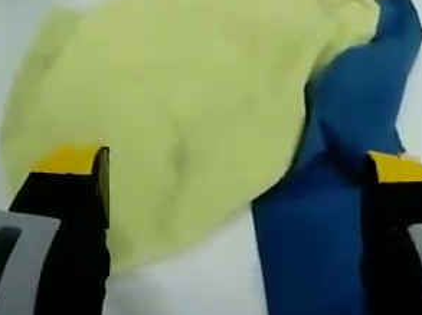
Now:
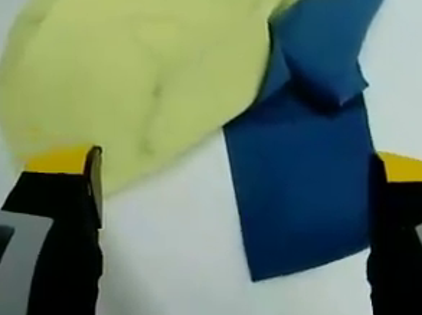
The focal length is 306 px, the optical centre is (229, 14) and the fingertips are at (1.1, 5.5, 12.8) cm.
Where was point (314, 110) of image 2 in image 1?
[350, 181]
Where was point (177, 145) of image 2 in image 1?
[201, 226]
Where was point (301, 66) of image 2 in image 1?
[337, 134]
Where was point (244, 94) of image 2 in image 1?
[275, 164]
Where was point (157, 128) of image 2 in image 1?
[179, 200]
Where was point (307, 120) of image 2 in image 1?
[342, 192]
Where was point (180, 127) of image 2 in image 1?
[205, 201]
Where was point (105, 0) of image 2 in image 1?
[123, 43]
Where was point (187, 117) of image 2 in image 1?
[213, 190]
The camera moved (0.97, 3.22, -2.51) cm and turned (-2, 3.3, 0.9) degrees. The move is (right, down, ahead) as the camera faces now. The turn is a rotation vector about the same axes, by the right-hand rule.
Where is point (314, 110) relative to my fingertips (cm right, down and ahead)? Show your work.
In image 1: (350, 181)
Lens distortion: too large to triangulate
Depth ~ 19.6 cm
Right of the camera ~ 5.8 cm
Down from the camera ~ 6.5 cm
Offset = (right, down, depth) - fingertips = (5.8, 6.5, 19.6) - (1.1, 5.5, 12.8) = (4.7, 1.0, 6.8) cm
Between the fingers? no
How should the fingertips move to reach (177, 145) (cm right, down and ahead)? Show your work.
In image 1: (201, 226)
Lens distortion: too large to triangulate
Depth ~ 16.8 cm
Right of the camera ~ -3.1 cm
Down from the camera ~ 7.8 cm
Offset = (right, down, depth) - fingertips = (-3.1, 7.8, 16.8) - (1.1, 5.5, 12.8) = (-4.2, 2.3, 4.0) cm
Between the fingers? no
